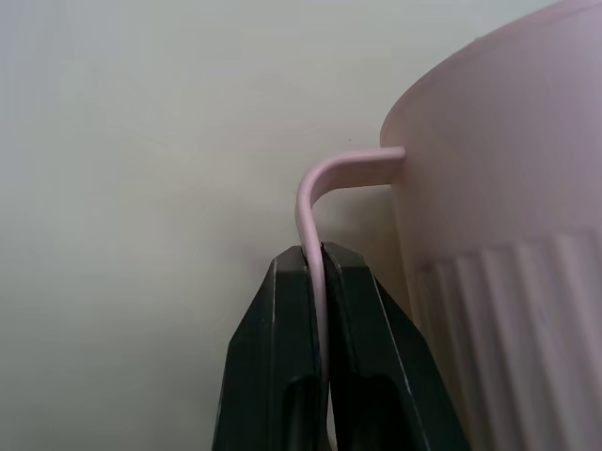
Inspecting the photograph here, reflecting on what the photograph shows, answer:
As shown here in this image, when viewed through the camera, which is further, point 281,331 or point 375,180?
point 375,180

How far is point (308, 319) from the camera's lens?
0.06 metres

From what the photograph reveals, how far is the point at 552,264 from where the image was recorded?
0.07m

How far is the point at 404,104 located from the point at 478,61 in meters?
0.02

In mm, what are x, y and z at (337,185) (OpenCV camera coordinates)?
(11, -10, 96)

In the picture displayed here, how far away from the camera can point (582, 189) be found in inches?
2.56

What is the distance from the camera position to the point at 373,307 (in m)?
0.07

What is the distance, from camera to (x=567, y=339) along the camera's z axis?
0.06 meters

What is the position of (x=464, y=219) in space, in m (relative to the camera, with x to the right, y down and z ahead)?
(0.034, -0.001, 0.074)

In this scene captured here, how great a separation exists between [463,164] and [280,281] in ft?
0.14

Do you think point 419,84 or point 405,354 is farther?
point 419,84

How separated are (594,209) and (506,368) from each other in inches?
1.28

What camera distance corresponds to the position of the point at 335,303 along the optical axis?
2.68 inches

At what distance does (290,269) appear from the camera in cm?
7.2

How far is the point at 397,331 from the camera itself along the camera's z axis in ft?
0.20
